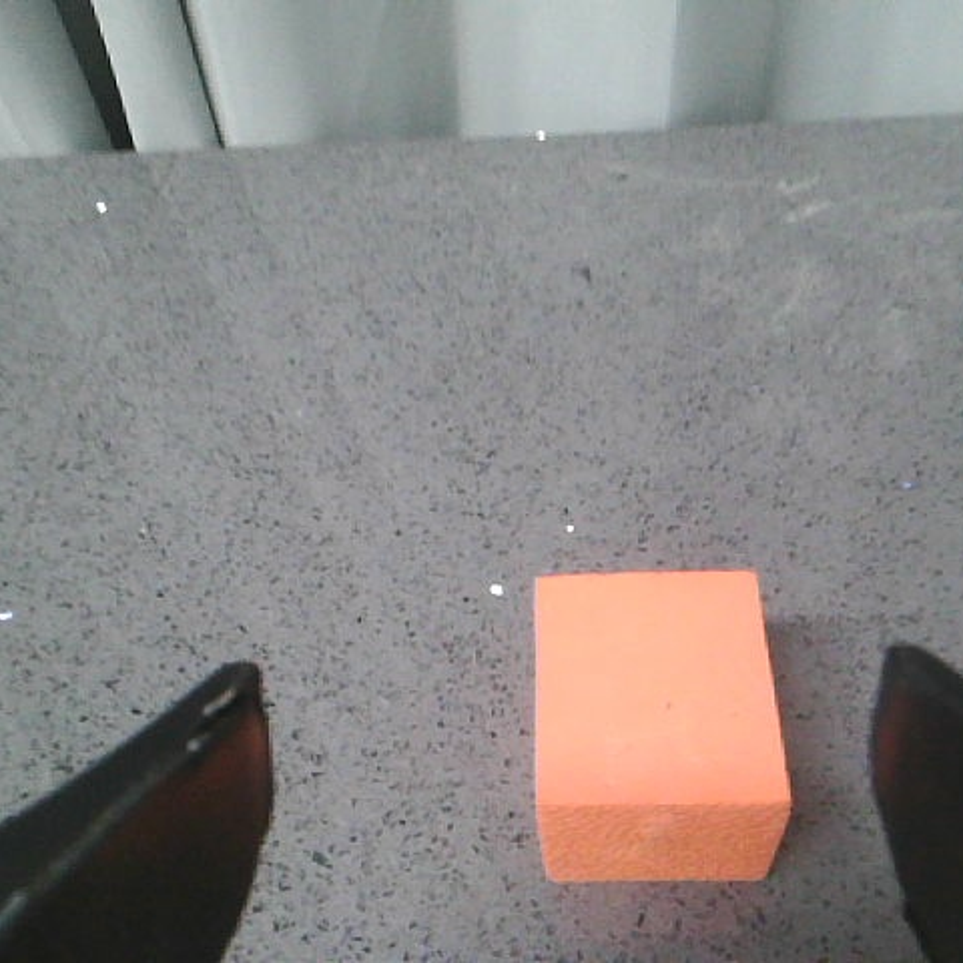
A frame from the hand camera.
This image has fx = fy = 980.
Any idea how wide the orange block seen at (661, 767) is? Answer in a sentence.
The orange block seen at (661, 767) has a width of 0.060 meters.

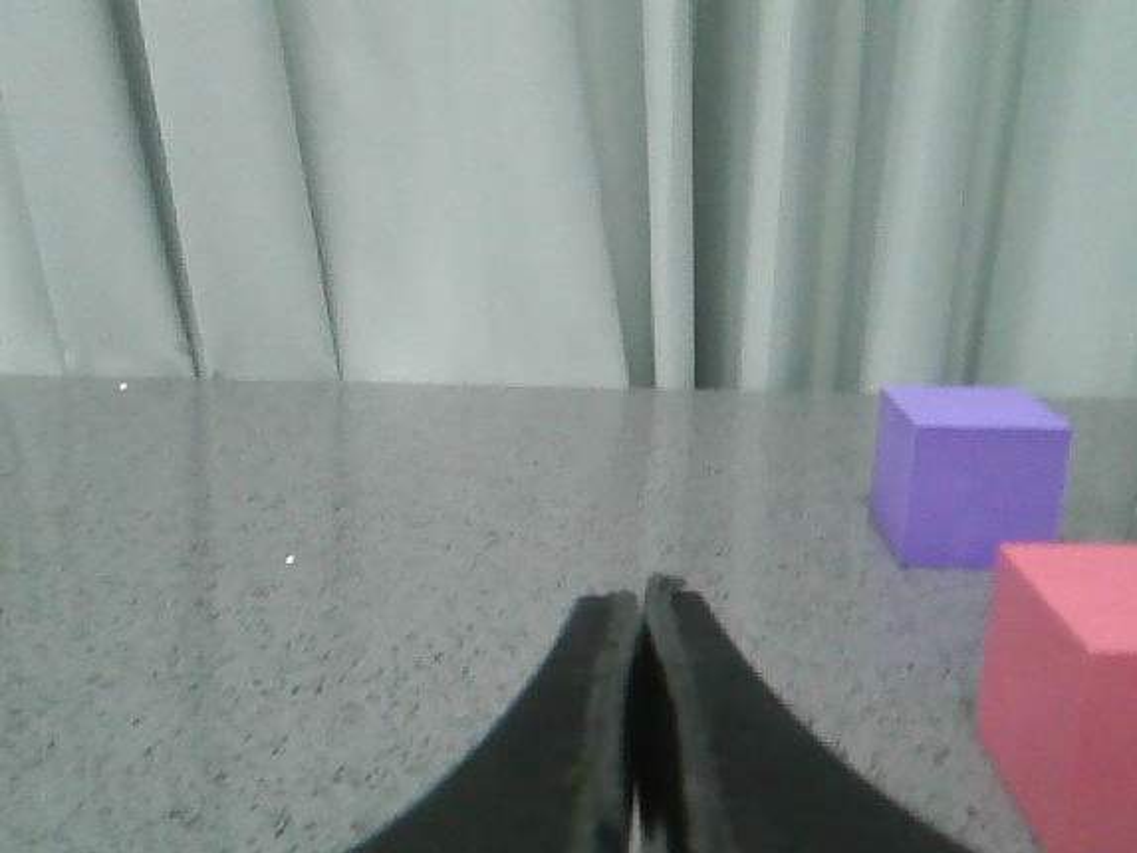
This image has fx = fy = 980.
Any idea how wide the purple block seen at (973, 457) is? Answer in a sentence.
The purple block seen at (973, 457) has a width of 0.079 meters.

